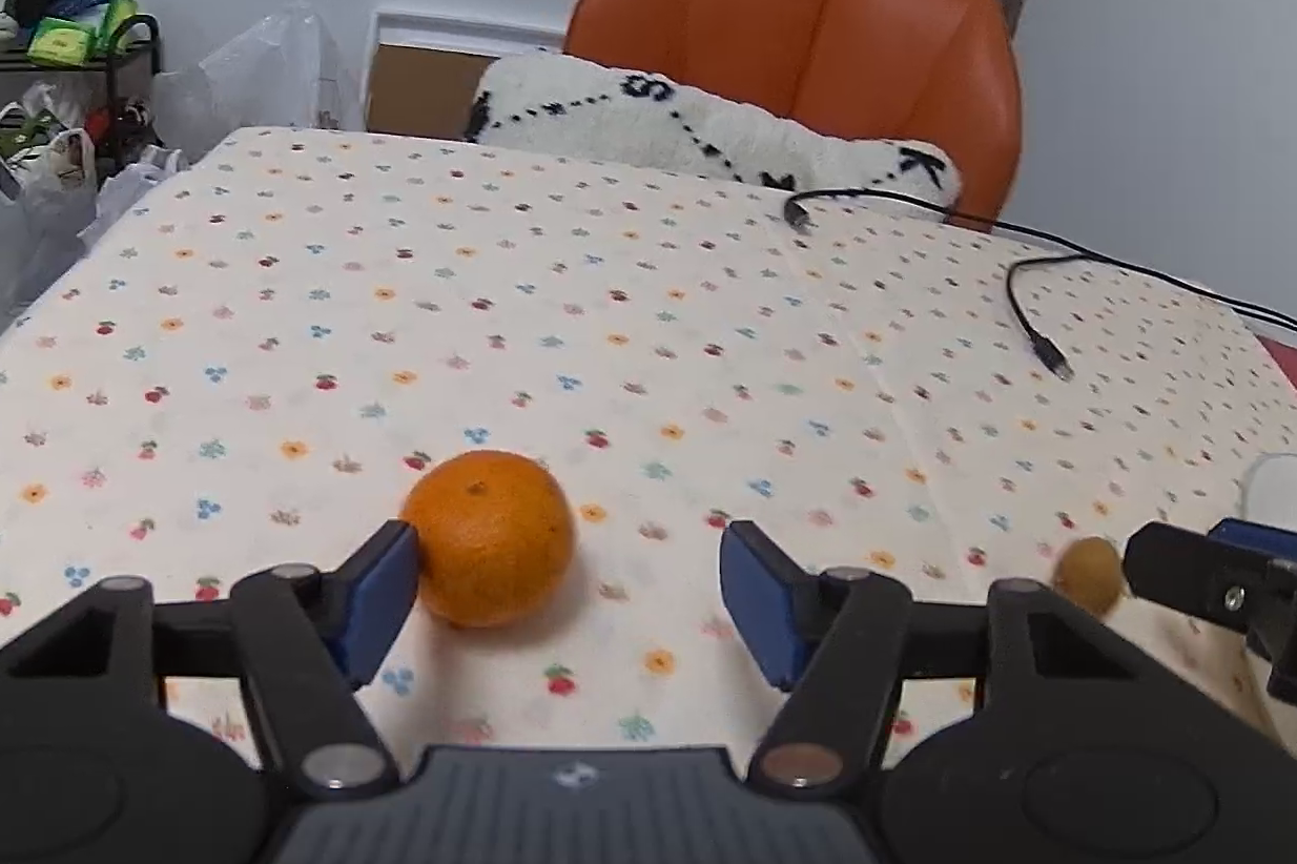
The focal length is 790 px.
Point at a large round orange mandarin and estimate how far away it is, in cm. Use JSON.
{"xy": [491, 519], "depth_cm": 16.5}
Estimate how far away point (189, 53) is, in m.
1.504
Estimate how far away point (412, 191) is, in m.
0.362
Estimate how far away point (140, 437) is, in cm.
20.8
